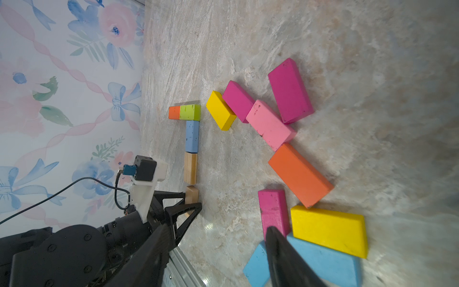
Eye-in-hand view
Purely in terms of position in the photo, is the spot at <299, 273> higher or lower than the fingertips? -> Lower
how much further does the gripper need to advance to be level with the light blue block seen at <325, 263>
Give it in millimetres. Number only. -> 24
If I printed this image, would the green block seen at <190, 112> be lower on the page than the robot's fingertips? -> No
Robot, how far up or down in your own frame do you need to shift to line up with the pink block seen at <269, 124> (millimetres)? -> 22 up
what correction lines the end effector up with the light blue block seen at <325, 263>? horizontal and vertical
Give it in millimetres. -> 97 to the right, 70 down
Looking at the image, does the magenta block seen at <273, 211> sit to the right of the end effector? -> Yes
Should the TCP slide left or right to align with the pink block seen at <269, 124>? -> right
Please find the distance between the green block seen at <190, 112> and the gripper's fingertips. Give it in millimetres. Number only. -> 267
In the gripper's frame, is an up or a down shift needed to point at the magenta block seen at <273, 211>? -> down
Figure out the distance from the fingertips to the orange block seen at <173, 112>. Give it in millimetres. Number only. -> 336
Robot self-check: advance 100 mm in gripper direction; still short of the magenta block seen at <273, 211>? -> No
